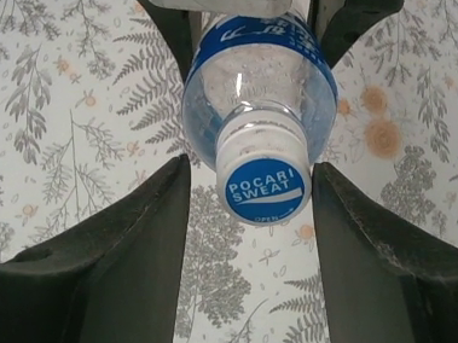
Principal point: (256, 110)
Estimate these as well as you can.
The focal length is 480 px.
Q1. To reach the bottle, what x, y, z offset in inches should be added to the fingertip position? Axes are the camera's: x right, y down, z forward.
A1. 0.1, -1.0, 0.7

